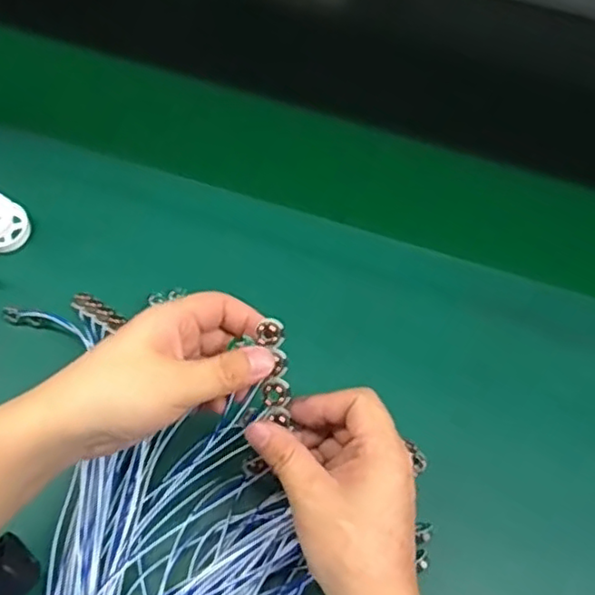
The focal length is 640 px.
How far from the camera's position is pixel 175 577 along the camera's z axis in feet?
1.32

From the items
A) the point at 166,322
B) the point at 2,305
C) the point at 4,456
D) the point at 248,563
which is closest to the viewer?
the point at 4,456

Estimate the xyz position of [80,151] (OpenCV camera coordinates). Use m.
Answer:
(-0.218, -0.146, 0.638)

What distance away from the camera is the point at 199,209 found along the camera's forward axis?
2.089 feet

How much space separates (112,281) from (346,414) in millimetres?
300

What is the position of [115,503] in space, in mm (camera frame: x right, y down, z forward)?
(-119, 135, 404)

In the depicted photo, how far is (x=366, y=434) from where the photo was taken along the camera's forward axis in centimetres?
34.0

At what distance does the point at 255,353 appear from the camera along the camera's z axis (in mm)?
361

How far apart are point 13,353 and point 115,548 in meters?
0.19

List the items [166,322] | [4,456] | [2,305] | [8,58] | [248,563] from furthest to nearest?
[8,58], [2,305], [248,563], [166,322], [4,456]

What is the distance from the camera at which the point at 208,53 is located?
4.817ft

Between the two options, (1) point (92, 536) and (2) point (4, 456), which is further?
(1) point (92, 536)

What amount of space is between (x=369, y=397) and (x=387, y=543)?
0.08m

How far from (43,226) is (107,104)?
0.550ft

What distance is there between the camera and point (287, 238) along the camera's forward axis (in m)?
0.67

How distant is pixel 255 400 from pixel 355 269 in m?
0.34

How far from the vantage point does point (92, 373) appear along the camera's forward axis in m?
0.33

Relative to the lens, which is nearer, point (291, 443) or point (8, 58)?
point (291, 443)

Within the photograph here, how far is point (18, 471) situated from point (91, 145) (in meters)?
0.42

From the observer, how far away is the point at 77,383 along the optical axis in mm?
329

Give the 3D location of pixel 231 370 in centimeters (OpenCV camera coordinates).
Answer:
(-3.7, 4.1, 35.3)

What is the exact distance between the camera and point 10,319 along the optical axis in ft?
1.60

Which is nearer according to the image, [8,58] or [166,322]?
[166,322]
